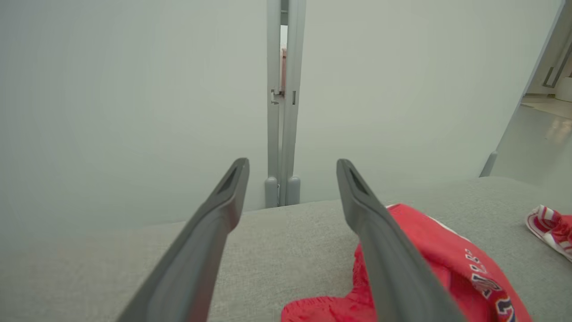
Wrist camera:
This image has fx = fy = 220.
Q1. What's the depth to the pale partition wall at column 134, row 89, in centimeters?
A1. 47.4 cm

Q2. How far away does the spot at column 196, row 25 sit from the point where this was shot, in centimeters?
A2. 45.3 cm

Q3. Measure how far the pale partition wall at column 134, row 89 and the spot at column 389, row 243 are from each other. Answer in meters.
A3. 0.573 m

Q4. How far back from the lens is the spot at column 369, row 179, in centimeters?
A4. 77.1 cm

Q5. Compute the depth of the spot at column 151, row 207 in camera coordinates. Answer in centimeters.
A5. 60.7 cm

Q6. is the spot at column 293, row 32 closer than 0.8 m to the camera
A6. yes

